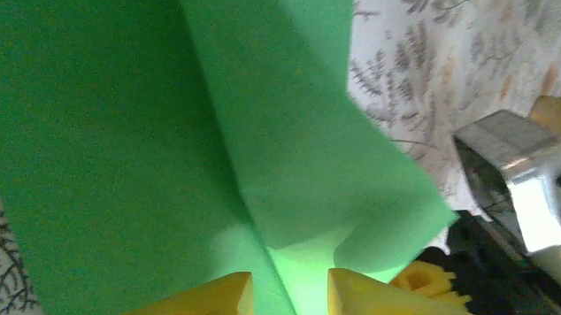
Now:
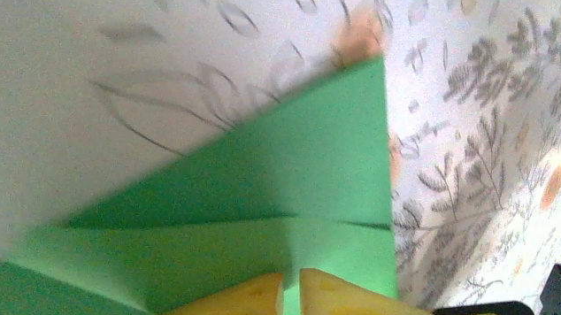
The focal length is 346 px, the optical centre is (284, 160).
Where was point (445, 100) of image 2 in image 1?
out of view
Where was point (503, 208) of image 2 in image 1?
[435, 146]
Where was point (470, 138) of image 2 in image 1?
[401, 45]
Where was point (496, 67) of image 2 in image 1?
out of view
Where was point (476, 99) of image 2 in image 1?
[403, 1]
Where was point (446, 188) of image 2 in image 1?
[380, 93]
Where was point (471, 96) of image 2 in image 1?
out of view
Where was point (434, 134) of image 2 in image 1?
[365, 20]
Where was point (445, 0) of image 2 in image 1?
out of view
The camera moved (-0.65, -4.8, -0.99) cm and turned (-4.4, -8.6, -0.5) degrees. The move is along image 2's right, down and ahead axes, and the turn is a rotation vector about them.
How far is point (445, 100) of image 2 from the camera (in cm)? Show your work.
In image 1: out of view, so can't triangulate
Estimated depth: about 11.5 cm
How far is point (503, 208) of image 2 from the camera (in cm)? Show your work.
In image 1: (435, 146)
Lens distortion: small
Corrected for the turn = (435, 146) rotated by (4.4, 8.6, 0.5) degrees = (503, 119)
Disparity in y = 119 - 208 = -89 px
Pixels from centre = 119 - 160 = -41 px
Depth = (focal length * move down - pixels from centre * move ahead) / disparity = (346 * (-4.8) - (-41) * (-0.99)) / (-89) = (-1660.8 - 40.59) / (-89) = -1701.39 / (-89) = 19.1 cm
